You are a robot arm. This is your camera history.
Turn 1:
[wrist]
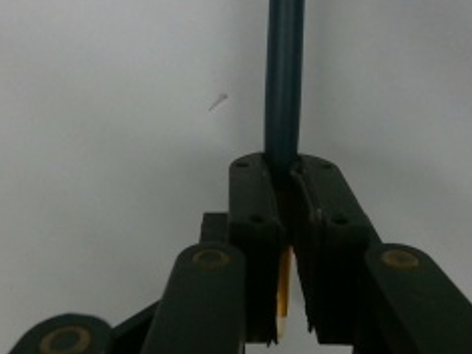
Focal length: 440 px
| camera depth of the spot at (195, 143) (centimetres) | 11.6 |
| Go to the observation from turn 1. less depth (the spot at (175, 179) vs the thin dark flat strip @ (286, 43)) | thin dark flat strip @ (286, 43) |
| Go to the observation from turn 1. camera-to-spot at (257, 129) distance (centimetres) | 11.4 |
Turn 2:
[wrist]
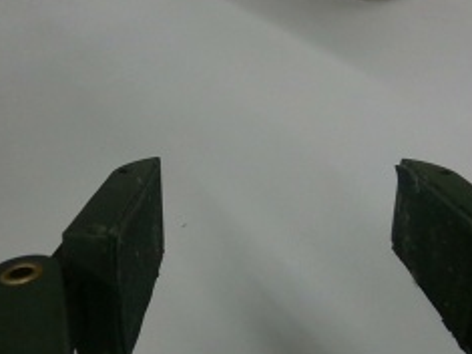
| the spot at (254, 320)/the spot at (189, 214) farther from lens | spot at (189, 214) |
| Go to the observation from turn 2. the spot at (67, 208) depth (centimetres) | 18.4 |
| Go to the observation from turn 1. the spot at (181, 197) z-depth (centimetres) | 12.1 |
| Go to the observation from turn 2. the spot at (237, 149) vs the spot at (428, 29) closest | spot at (237, 149) |
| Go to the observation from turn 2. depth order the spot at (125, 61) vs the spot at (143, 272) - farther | spot at (125, 61) |
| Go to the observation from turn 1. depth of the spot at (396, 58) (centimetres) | 10.7 |
